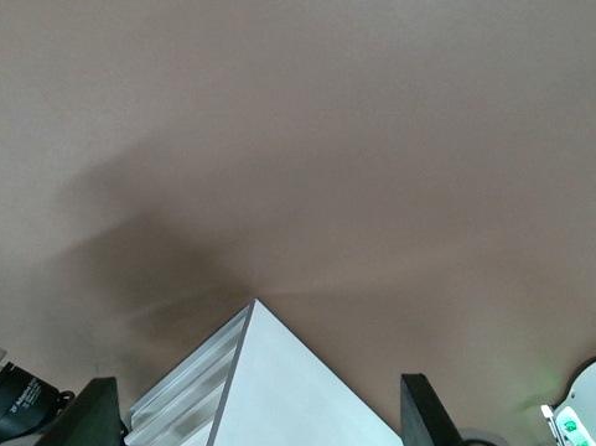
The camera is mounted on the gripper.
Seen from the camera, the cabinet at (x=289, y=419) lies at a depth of 505 millimetres.
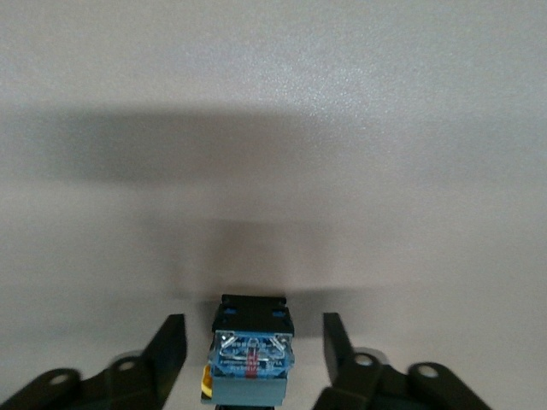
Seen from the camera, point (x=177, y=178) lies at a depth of 143 millimetres.
